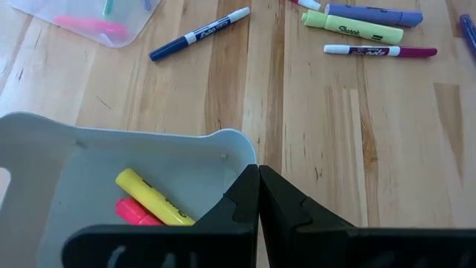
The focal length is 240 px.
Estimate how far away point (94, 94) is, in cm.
26.6
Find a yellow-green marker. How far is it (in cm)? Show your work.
Pixel: (387, 34)
Endpoints: (302, 16), (401, 38)
Apparent span = sqrt((401 - 302)^2 + (38 - 16)^2) = 101 px
Real span: about 12.3 cm
Depth = focal length * real span / apparent span = 240 * 12.3 / 101 = 29.2 cm
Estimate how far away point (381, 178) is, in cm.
25.0
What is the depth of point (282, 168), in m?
0.249
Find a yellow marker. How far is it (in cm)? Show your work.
Pixel: (129, 181)
Endpoints: (148, 209), (160, 194)
Apparent span = sqrt((160 - 148)^2 + (209 - 194)^2) = 19 px
Real span: about 1.6 cm
Depth = focal length * real span / apparent span = 240 * 1.6 / 19 = 20.2 cm
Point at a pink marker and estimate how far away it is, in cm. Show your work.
Pixel: (396, 51)
Endpoints: (323, 49), (436, 52)
Apparent span = sqrt((436 - 323)^2 + (52 - 49)^2) = 113 px
Real span: about 13.9 cm
Depth = focal length * real span / apparent span = 240 * 13.9 / 113 = 29.5 cm
